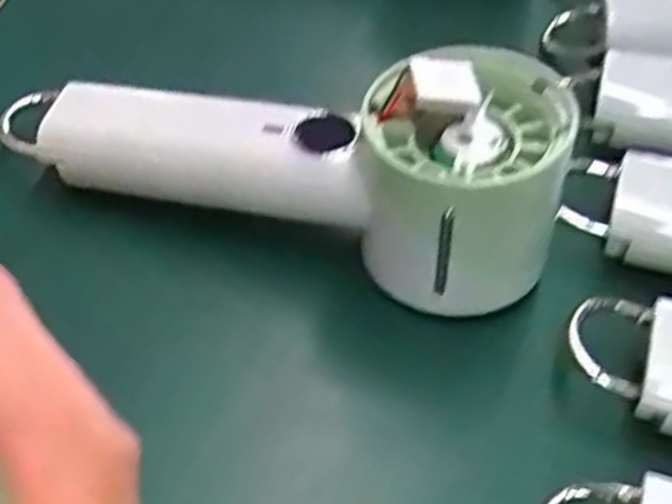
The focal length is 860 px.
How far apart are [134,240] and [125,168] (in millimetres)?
27

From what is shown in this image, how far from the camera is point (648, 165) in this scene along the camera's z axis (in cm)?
30.8

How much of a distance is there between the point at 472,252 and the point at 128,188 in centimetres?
12.2

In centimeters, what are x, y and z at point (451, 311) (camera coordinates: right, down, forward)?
(3.7, 2.0, 28.4)

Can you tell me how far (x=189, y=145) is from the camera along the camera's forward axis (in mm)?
296

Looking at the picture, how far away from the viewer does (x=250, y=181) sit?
0.290m

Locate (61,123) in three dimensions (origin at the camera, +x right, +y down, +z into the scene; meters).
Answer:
(-0.098, -0.046, 0.300)

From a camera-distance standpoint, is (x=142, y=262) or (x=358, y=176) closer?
(x=358, y=176)

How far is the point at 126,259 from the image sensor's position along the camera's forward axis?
0.309m

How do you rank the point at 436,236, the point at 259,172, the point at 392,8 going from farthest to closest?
the point at 392,8
the point at 259,172
the point at 436,236

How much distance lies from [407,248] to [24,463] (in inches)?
5.93

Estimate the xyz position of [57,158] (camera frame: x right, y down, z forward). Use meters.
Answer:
(-0.098, -0.033, 0.294)

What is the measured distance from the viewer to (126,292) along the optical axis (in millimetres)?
317

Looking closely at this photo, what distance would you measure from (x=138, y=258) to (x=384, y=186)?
9.9 centimetres

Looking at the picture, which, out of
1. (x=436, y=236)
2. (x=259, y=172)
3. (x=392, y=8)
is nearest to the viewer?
(x=436, y=236)

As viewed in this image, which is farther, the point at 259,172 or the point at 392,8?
the point at 392,8

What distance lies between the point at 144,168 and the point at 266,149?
4.5cm

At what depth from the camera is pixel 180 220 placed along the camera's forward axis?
0.972ft

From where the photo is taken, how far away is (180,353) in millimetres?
315

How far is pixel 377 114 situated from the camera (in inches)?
10.71

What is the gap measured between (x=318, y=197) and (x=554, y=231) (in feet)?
0.279

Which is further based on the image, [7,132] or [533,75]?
[7,132]

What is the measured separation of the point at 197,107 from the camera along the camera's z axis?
30.2 centimetres
